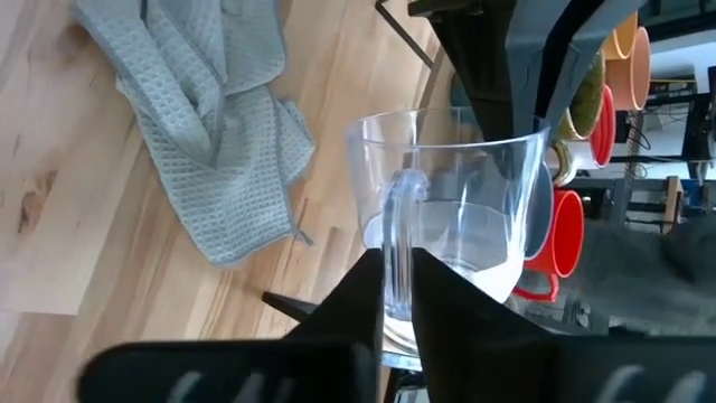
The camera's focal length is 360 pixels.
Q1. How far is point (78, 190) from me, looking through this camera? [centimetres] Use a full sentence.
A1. In camera coordinates, point (78, 190) has a depth of 28.5cm.

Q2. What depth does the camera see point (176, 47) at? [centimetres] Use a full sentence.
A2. Point (176, 47) is at a depth of 28.5cm.

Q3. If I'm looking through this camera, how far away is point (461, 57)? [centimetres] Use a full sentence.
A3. The z-distance from the camera to point (461, 57) is 13.0cm.

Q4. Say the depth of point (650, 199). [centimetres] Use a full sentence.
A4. In camera coordinates, point (650, 199) has a depth of 286.6cm.

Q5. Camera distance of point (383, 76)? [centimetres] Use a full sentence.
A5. Point (383, 76) has a depth from the camera of 50.5cm.

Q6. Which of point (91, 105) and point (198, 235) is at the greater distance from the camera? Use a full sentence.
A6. Between point (91, 105) and point (198, 235), the one lying at greater depth is point (198, 235).

